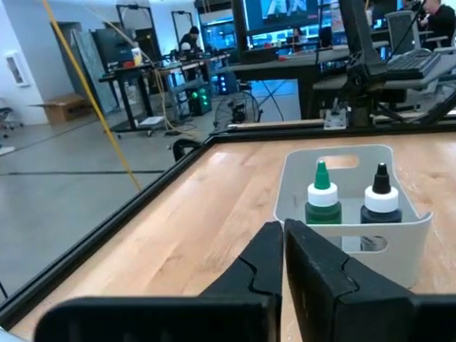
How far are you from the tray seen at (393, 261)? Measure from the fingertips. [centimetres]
20.8
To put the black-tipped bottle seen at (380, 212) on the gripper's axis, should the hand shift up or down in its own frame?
down
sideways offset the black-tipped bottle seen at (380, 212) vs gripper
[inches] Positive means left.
-3.9
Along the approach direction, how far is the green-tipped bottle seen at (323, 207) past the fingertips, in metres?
0.161
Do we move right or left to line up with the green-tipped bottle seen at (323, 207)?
right
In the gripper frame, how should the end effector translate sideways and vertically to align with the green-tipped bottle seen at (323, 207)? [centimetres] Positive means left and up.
-5.6, -7.1
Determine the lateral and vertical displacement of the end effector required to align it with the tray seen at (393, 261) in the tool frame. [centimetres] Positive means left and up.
-11.6, -11.1
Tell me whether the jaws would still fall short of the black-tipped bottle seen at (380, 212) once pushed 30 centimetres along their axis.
nope
